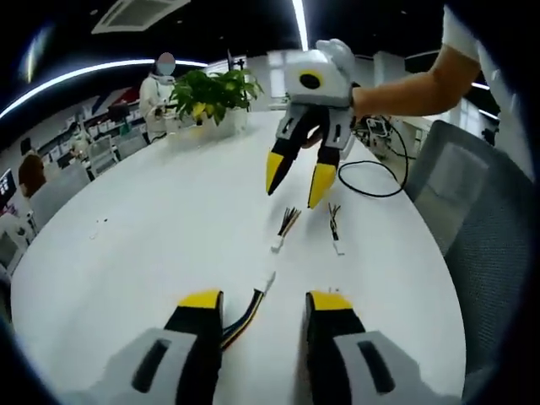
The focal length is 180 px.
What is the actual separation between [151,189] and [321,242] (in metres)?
0.380

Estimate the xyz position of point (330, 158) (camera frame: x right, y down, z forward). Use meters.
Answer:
(0.066, -0.054, 0.174)

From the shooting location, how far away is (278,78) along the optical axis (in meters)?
4.251

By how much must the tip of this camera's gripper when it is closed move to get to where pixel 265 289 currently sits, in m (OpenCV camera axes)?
(0.000, 0.023, 0.026)

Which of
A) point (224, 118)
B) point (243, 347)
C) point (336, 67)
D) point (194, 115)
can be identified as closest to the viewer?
point (243, 347)

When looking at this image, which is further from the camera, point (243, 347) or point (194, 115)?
point (194, 115)

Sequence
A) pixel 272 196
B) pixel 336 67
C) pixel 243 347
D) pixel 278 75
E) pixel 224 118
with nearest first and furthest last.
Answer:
pixel 243 347, pixel 336 67, pixel 272 196, pixel 224 118, pixel 278 75

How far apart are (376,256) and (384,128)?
3.063 m

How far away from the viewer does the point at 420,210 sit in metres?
0.236

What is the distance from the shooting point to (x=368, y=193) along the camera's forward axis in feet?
0.869

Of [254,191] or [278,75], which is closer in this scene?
[254,191]

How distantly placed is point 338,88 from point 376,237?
180 mm

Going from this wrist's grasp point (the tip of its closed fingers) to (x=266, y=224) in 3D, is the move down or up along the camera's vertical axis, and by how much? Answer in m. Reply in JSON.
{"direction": "up", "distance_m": 0.031}

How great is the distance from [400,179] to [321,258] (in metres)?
2.642

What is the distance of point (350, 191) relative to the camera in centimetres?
27.6

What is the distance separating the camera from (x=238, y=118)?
636mm

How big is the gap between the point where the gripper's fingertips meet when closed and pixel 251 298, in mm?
37

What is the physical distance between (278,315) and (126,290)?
6.90 inches

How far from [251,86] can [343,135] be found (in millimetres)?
609

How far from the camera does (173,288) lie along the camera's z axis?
0.152 m

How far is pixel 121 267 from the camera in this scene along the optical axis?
16.8 cm

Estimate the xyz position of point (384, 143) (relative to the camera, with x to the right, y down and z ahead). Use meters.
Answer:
(2.547, -1.431, 3.091)

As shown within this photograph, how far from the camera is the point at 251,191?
0.970ft

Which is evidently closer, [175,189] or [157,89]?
[175,189]

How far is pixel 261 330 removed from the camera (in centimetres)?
11.9

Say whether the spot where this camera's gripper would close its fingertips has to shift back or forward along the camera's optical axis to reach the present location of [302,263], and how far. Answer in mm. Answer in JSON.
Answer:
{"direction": "forward", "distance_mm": 48}

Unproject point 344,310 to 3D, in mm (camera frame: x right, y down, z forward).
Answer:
(42, 55, 80)
